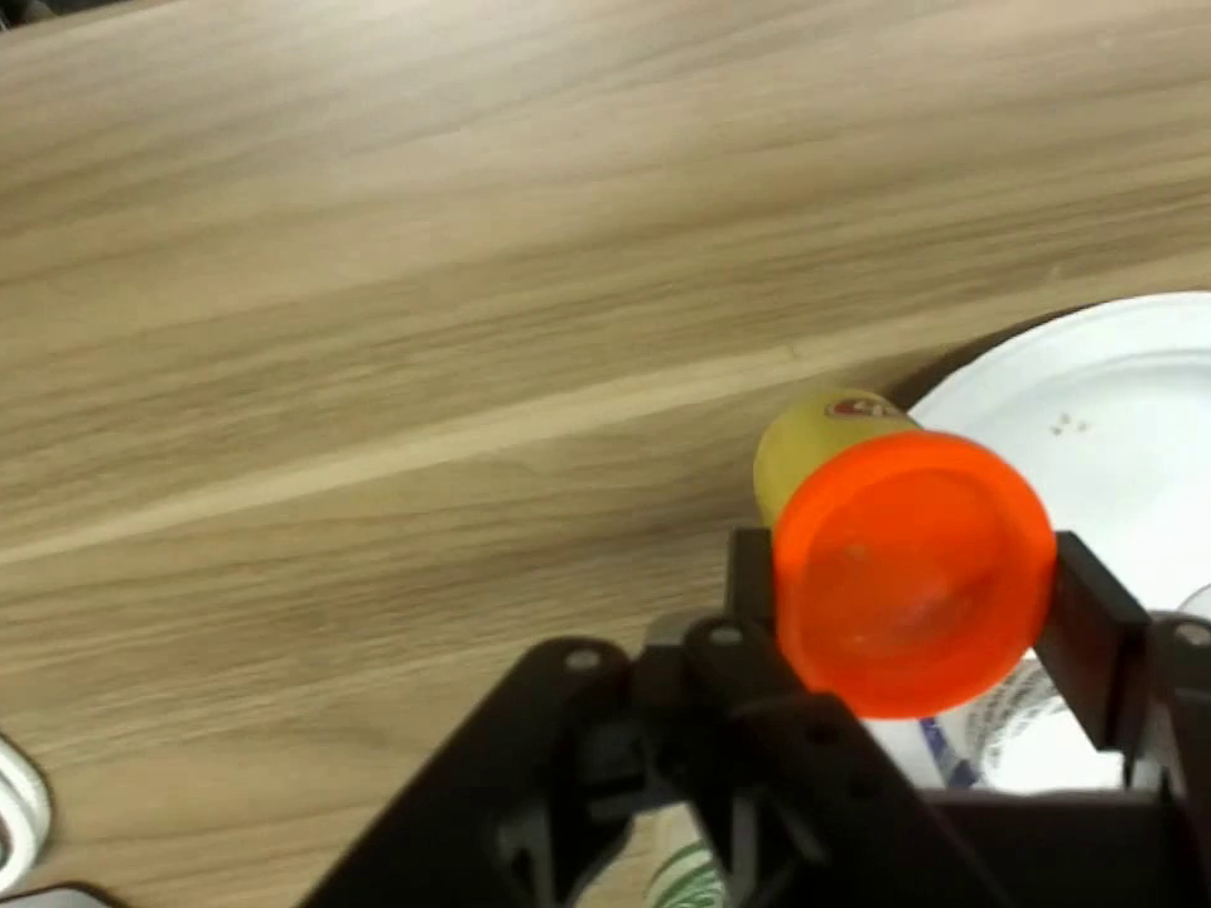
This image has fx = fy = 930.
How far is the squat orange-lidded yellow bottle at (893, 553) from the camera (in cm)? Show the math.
Actual span ≈ 4.7 cm
Opposite edges: (774, 572), (1051, 528)
Apparent span = √((1051 - 774)² + (572 - 528)²) = 280 px
Distance from the camera = focal length × actual span / apparent span = 930 × 4.7 / 280 = 15.6 cm
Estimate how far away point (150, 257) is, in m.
0.241
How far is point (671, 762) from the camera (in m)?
0.117
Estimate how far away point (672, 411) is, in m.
0.268
